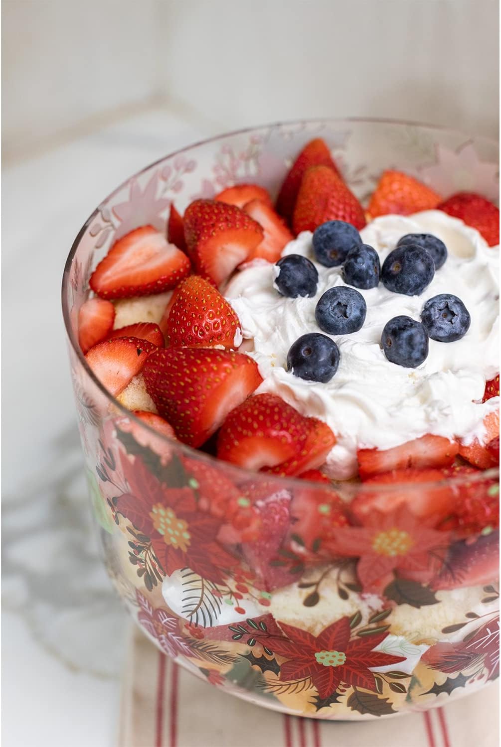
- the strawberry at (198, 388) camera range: 16.8 inches.
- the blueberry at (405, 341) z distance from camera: 17.5 inches.
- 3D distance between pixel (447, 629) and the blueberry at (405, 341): 4.0 inches.
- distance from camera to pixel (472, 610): 16.1 inches.
